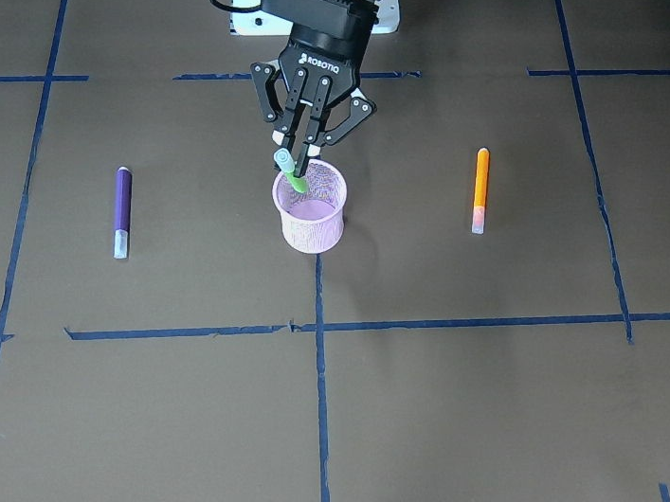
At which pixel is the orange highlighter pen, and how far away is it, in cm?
(479, 199), 91.6 cm
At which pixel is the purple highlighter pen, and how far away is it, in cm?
(123, 175), 90.2 cm
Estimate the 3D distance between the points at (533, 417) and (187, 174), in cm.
56.3
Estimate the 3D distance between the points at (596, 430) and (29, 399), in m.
0.683
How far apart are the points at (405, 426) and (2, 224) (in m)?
0.593
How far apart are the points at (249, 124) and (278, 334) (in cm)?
32.4
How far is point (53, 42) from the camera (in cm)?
100.0
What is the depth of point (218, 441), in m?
0.772
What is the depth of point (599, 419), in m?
0.805
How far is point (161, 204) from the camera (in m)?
0.894
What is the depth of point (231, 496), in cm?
75.0
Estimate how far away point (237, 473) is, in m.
0.756
